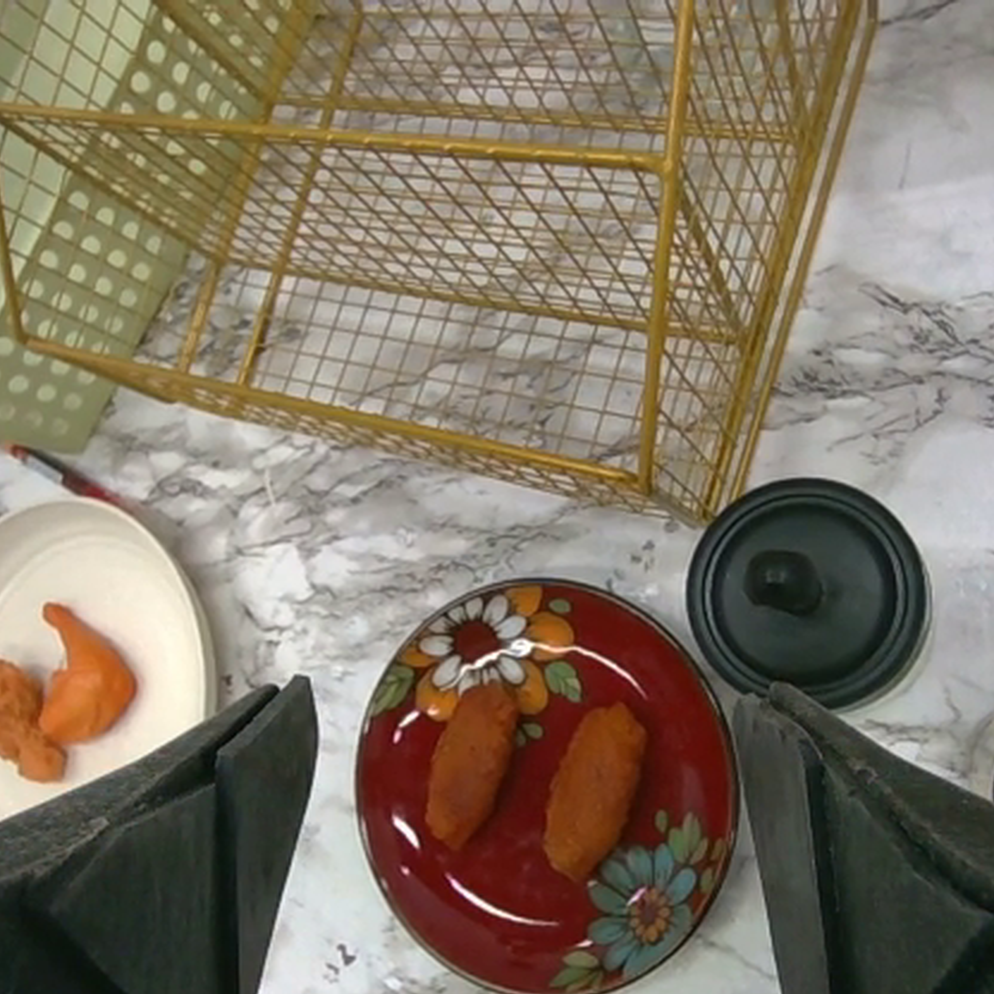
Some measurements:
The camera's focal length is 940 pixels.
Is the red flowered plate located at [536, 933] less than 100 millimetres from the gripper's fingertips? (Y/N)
N.

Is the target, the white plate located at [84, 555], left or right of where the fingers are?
Left.

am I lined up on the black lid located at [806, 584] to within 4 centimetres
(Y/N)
N.

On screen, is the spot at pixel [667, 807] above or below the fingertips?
Below.

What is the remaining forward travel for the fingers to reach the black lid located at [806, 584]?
Approximately 54 millimetres.

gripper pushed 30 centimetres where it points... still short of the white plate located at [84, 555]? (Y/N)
N.

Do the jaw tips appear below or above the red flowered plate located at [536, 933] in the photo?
Above.

